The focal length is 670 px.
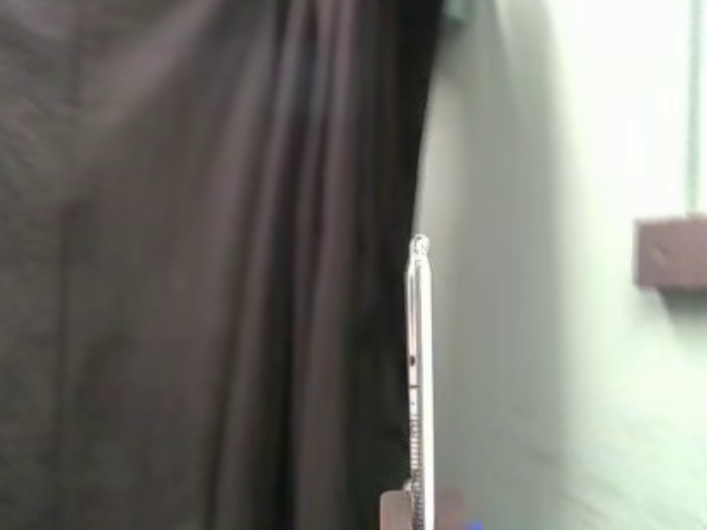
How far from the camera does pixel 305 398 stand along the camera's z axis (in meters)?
1.050

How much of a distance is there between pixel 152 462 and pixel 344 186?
0.650 meters

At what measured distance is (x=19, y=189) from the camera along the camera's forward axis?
1304mm

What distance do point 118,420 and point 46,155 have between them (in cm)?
52.7

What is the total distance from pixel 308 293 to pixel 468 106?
54.6 cm

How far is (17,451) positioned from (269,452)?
20.08 inches

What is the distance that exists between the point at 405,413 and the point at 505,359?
0.660 feet

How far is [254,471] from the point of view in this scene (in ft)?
3.710

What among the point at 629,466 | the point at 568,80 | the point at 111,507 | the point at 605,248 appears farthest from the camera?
the point at 111,507

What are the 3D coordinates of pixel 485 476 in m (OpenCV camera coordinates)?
(0.242, 0.388, 1.215)

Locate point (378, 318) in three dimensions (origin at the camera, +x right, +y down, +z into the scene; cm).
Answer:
(4.3, 9.2, 115.0)

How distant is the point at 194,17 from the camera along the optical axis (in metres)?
1.331

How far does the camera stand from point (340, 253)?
105.8 cm

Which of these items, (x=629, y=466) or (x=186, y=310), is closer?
(x=629, y=466)

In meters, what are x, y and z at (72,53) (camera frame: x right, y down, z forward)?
(-0.548, -0.413, 1.323)

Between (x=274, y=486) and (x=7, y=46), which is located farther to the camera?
(x=7, y=46)

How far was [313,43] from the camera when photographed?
1.229 meters

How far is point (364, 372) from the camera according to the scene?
1123 mm

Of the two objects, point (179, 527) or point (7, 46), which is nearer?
point (179, 527)

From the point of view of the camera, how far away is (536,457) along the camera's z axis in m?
1.072

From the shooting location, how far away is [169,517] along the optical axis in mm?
1239

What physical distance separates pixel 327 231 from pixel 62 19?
72.8 cm

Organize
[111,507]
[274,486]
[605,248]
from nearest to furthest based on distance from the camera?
[605,248] → [274,486] → [111,507]
